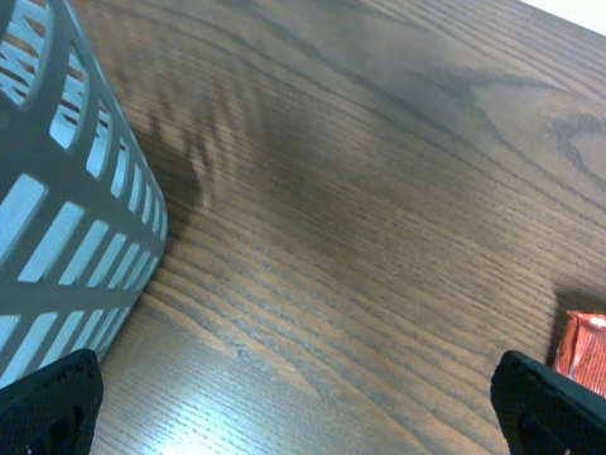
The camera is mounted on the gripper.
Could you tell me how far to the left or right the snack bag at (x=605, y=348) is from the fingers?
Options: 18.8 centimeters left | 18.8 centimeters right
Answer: 18.8 centimeters right
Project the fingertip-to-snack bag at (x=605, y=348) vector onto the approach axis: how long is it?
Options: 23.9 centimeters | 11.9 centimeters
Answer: 11.9 centimeters
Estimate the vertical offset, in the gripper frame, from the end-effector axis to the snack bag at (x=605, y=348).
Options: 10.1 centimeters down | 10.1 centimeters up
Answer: 10.1 centimeters down
